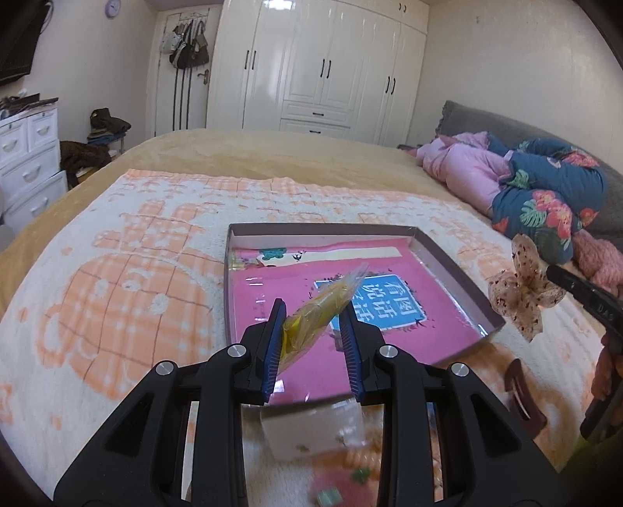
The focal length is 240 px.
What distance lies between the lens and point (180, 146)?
0.82m

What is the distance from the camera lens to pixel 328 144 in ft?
4.07

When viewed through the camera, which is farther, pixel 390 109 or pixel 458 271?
pixel 390 109

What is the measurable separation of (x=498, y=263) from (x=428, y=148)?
1005 millimetres

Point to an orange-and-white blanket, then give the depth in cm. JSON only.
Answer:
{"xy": [117, 273], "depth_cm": 22.0}

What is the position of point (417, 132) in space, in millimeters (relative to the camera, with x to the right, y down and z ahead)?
(1271, -1381, 2428)

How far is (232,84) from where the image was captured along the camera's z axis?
6.405 feet

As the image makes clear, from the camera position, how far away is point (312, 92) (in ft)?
7.11

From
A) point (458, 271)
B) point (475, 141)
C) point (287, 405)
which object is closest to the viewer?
point (287, 405)

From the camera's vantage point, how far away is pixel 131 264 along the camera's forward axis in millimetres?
239

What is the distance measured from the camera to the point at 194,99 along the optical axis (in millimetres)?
2283

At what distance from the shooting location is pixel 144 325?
18.0cm

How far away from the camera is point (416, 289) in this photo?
301 mm

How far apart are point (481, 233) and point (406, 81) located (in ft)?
8.68

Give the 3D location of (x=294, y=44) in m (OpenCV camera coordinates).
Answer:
(-0.176, -2.105, 1.813)

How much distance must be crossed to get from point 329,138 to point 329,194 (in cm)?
113.7

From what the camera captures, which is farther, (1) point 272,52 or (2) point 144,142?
(1) point 272,52

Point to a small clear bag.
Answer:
(323, 308)

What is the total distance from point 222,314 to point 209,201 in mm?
267

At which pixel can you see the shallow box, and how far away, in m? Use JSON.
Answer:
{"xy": [460, 273], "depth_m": 0.295}
